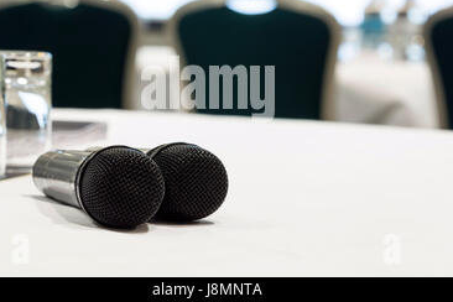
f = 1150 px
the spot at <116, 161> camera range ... 5ft
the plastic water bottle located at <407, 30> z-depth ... 12ft
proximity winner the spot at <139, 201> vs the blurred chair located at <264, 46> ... The spot at <139, 201>
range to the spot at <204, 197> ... 5ft
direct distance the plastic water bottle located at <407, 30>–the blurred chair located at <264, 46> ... 3ft
